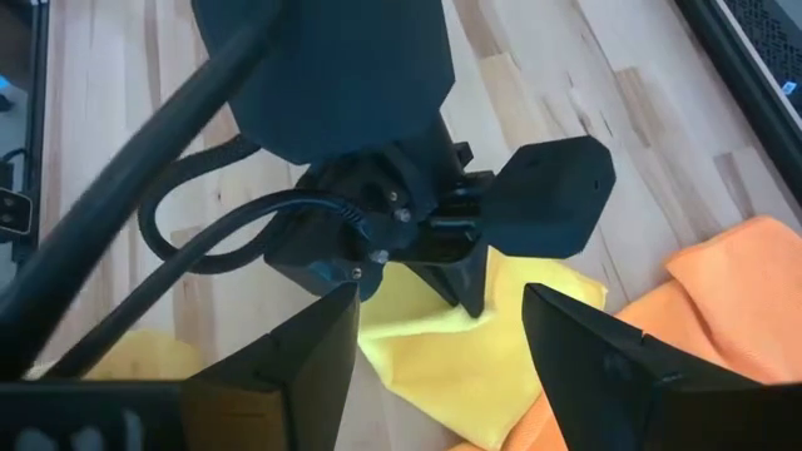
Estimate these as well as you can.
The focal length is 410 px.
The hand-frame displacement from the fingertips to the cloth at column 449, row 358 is 0.028 m right, 0.165 m down and 0.183 m forward.
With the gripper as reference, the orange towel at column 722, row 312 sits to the right.
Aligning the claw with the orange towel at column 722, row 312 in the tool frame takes 0.238 m right and 0.116 m down.
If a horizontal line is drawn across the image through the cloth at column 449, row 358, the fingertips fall above it.
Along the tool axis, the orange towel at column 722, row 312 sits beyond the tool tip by 0.176 m.
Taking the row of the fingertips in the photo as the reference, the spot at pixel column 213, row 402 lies below it.
